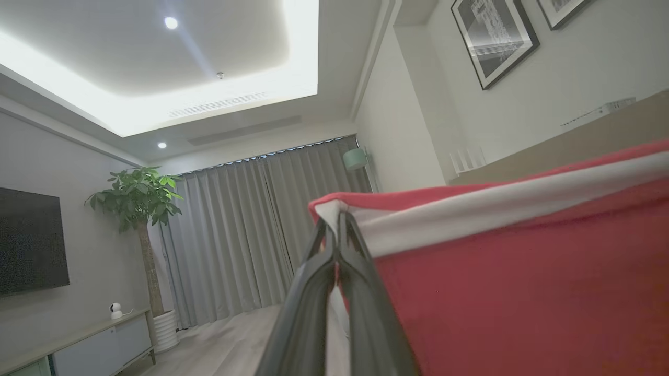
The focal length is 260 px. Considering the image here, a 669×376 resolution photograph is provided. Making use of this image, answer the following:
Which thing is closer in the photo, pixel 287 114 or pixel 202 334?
pixel 202 334

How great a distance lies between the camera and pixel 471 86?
5.574 ft

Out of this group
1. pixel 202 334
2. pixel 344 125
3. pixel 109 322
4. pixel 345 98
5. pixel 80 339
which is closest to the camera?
pixel 80 339

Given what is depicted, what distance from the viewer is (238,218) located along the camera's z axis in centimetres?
349.1

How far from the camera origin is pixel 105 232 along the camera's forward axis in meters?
2.435

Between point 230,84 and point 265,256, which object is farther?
point 265,256

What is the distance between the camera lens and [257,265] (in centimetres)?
341.3

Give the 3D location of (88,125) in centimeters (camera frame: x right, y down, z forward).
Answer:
(-233.7, -71.1, 231.4)

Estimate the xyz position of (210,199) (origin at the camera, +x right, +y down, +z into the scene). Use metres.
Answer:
(-1.712, -0.001, 3.502)

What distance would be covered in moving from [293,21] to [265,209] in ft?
7.474

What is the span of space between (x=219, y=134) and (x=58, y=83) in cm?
159.3

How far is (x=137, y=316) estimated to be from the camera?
2129 mm

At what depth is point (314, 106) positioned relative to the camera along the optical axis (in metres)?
3.268

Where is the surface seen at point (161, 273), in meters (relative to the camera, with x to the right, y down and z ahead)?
(-2.184, 0.929, 3.160)

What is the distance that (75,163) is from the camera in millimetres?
2270

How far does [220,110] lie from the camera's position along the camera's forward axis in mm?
2789

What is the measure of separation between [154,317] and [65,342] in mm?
1001

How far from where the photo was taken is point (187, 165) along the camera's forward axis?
3498 millimetres

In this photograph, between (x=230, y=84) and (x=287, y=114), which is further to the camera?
(x=287, y=114)

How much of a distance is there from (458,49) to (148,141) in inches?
133.22

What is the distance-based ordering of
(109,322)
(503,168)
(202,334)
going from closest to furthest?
1. (503,168)
2. (109,322)
3. (202,334)

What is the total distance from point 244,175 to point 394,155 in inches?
84.00

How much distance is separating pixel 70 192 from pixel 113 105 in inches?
35.36
